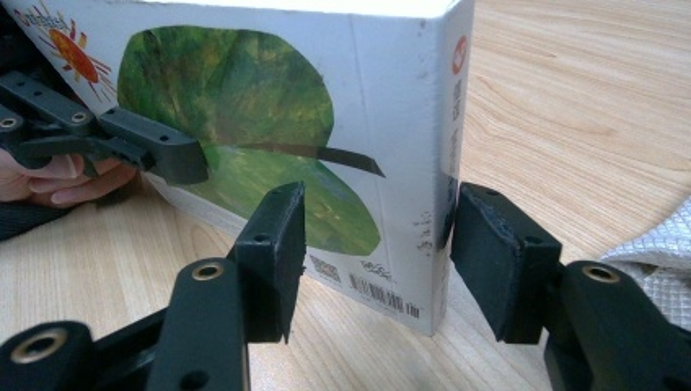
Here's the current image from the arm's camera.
### Looking at this photo, what's the depth of the spot at pixel (x=527, y=59) in cm?
27 cm.

### Depth to the crumpled white cloth at (x=652, y=263), please. Answer in cm.
13 cm.

### Where along the depth axis is the spot at pixel (x=466, y=191), counting from the camera in cm?
9 cm.

### Which is more close to camera, the spot at pixel (x=404, y=220) or the spot at pixel (x=315, y=282)?
The spot at pixel (x=404, y=220).

### Based on this photo, what's the distance between the crumpled white cloth at (x=652, y=263) and the spot at pixel (x=211, y=25) in cm?
16 cm.

